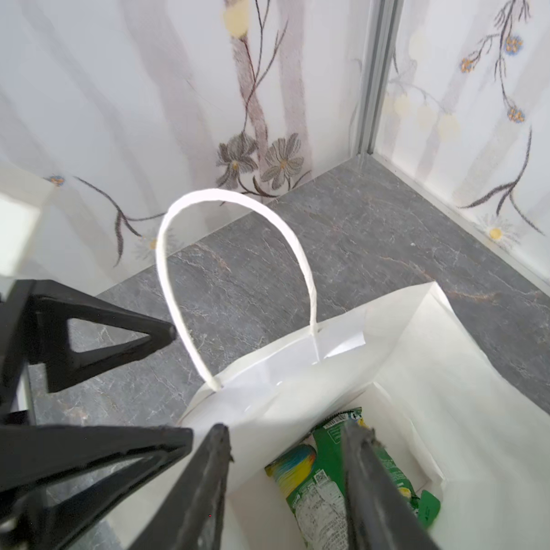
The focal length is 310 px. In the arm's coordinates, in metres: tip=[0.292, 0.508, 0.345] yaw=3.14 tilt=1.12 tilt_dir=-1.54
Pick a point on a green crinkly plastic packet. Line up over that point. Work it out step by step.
Green crinkly plastic packet: pixel (316, 480)
Where the gripper would land: (299, 495)
Offset right in the picture ≈ 0.018 m
Offset up in the picture ≈ 0.011 m
Picture right, in the arm's axes = (cos(yaw), sin(yaw)) = (cos(3.14), sin(3.14)) = (-1.000, 0.002)
Picture up, in the arm's axes = (-sin(yaw), cos(yaw)) = (-0.002, -1.000)
Move = offset right × picture right + offset up × picture up = 0.018 × (-1.000, 0.002) + 0.011 × (-0.002, -1.000) = (-0.018, -0.011) m
Target = tip + move = (0.292, 0.508) + (-0.018, -0.011) = (0.274, 0.497) m
Distance to move = √((-0.018)² + (-0.011)²) = 0.021 m
Lined up before moving (within 0.02 m)? 0.021 ≥ 0.02, so no
